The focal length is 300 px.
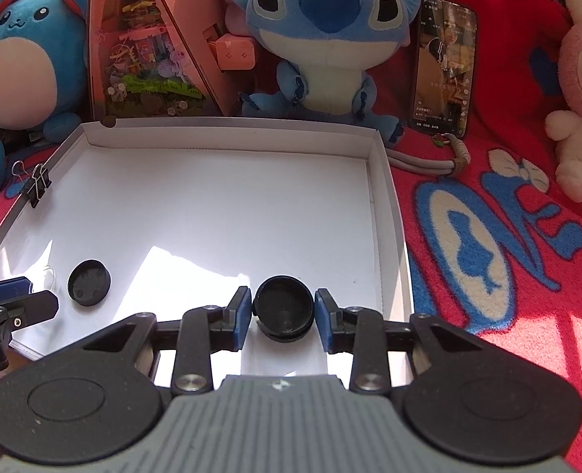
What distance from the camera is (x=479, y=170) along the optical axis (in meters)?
0.27

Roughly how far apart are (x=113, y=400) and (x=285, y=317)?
4.79 inches

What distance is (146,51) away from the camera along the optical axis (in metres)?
0.25

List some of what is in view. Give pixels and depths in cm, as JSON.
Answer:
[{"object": "Stitch", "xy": [323, 27], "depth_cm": 19.8}, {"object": "phone", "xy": [443, 64], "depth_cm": 27.3}, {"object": "flat black lid", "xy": [89, 283], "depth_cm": 17.6}, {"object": "black binder clip", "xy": [37, 186], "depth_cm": 20.1}, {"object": "black round cup", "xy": [284, 306], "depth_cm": 16.3}, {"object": "white shallow box", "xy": [385, 205], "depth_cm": 20.9}]

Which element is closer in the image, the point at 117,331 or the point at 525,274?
the point at 117,331

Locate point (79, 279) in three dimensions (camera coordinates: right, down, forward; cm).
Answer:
(-14.7, 3.2, 17.7)

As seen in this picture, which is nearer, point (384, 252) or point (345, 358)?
point (345, 358)

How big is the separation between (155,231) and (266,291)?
4.10 inches

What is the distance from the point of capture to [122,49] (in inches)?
9.65

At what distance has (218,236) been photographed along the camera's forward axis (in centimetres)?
21.2

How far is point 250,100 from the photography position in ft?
0.85

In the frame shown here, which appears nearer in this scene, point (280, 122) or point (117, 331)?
point (117, 331)

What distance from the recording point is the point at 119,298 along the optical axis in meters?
0.18

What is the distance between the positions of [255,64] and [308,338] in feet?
0.82

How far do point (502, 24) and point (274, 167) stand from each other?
32.0cm

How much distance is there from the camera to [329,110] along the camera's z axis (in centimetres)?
26.4

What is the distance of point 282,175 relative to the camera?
0.25 m

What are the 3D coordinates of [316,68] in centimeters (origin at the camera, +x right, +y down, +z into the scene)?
(2.3, -14.6, 24.0)
